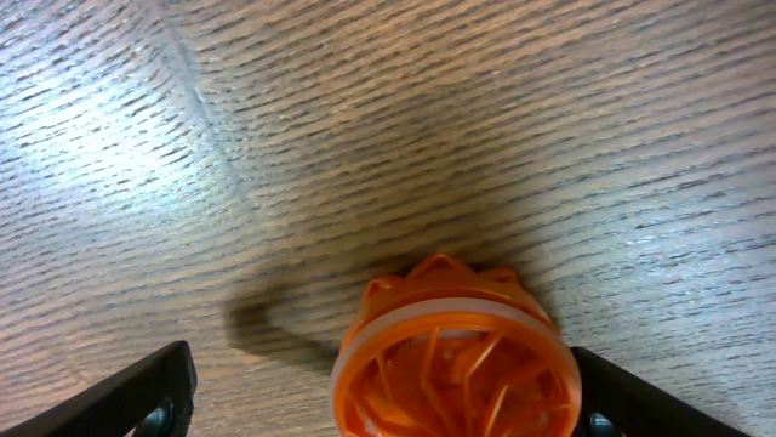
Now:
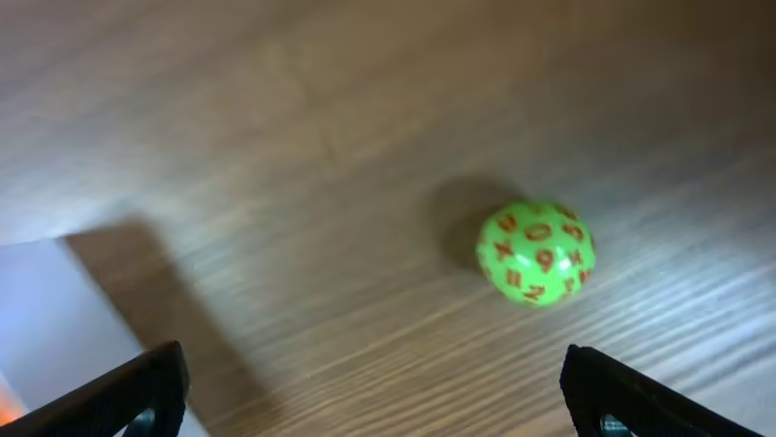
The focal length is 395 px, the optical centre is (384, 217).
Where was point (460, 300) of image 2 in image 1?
out of view
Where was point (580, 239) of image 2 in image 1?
out of view
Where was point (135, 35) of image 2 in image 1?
out of view
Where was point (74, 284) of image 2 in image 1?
out of view
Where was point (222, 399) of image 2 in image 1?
out of view
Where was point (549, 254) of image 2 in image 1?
out of view
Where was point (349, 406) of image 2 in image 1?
out of view
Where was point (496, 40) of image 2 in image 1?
out of view
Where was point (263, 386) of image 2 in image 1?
out of view
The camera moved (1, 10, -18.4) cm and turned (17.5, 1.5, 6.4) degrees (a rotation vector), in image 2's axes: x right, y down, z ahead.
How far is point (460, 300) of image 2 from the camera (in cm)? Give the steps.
Same point in image 1: out of view, so can't triangulate
Estimated depth: about 28.0 cm
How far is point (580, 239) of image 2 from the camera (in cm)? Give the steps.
Same point in image 1: out of view, so can't triangulate
Estimated depth: about 21.8 cm
